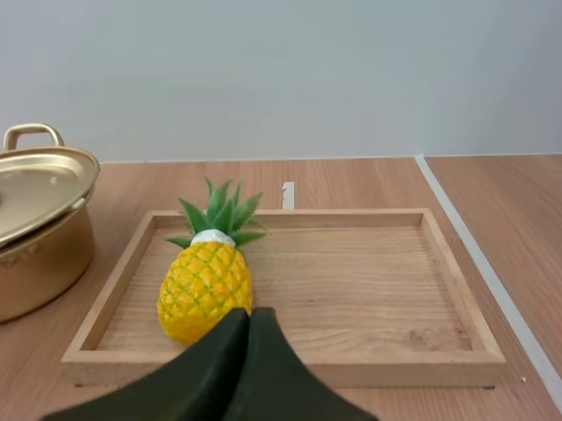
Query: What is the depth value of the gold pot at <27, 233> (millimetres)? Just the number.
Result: 249
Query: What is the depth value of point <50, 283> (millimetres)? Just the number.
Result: 287
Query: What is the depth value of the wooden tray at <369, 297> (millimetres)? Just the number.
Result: 277
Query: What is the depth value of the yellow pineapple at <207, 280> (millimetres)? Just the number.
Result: 219
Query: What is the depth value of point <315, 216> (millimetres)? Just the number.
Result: 343
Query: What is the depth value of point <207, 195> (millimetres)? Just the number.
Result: 423
